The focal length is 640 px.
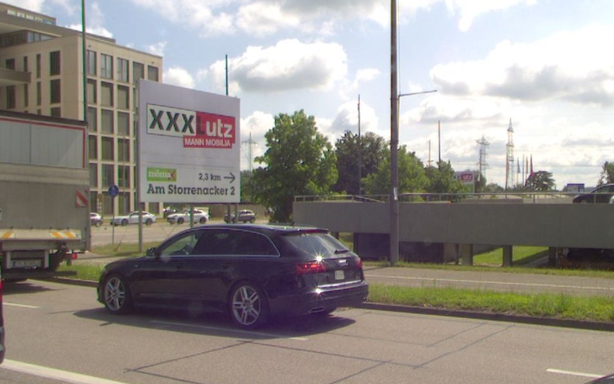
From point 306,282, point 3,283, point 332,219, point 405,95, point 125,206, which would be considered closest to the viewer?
point 3,283

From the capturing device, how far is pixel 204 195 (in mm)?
25525

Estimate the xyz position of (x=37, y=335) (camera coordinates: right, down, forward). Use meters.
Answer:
(-3.58, 1.84, 8.78)

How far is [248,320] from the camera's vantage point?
354 inches

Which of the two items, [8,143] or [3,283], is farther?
[8,143]

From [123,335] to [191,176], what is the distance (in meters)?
16.7

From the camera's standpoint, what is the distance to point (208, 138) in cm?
2576

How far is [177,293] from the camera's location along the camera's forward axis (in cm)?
973

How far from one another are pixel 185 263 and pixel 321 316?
223 cm

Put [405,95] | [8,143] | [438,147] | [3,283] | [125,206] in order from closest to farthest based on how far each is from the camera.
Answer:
[3,283]
[8,143]
[405,95]
[438,147]
[125,206]

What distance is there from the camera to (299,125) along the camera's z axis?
130ft

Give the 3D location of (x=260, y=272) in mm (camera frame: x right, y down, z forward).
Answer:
(-630, 1070, 8763)

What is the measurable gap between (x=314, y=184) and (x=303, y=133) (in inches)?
150

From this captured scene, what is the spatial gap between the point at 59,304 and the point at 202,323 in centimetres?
388

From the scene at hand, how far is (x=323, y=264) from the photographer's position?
8770 mm

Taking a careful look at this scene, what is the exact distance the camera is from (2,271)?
5.57 metres

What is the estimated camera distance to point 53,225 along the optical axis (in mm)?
14695

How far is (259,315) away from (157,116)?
53.5 ft

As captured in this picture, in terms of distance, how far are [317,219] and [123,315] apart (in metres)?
19.2

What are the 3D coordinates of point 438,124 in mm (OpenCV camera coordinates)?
(14418, -7001, 68352)

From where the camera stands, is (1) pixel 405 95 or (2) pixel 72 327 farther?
(1) pixel 405 95

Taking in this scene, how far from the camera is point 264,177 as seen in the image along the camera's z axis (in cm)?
3956
